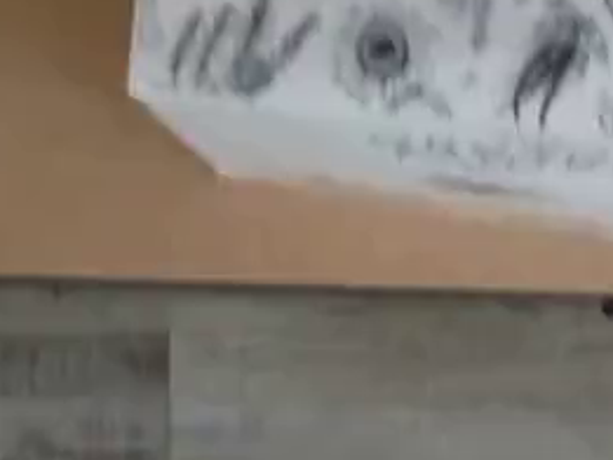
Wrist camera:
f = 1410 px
### From where this photo was taken, how far away is point 412,224? Tell me briefly.
Maybe 37.8 cm.

### How much distance separates the camera from point 113,64? Tell me briefly.
Maybe 38.0 cm.

### Out of point 236,339 and point 116,19, which is closer in? Tell me briefly.
Point 116,19, it seems.

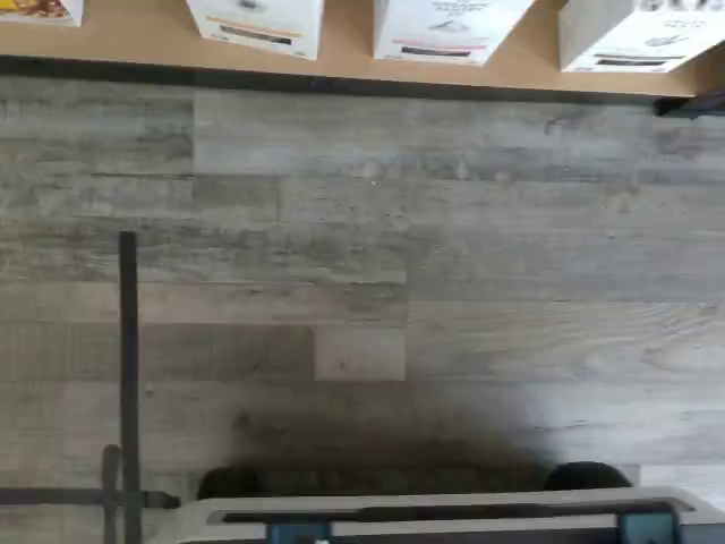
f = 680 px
### From where this photo was taken, how far away is point 608,254? Tell me briefly.
Maybe 82.5 cm.

### How much distance separates the camera from point 642,357? Tell me briefly.
Maybe 82.8 cm.

